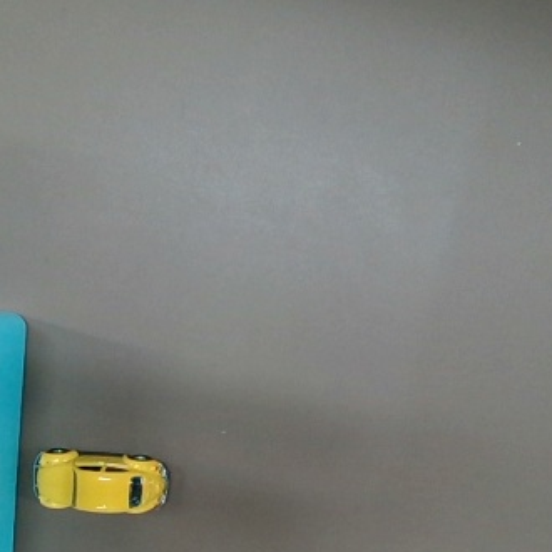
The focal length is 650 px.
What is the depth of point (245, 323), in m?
0.542
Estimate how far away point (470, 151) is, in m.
0.524
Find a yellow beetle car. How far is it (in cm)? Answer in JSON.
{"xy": [84, 480], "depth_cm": 52.4}
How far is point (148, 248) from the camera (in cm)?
53.6
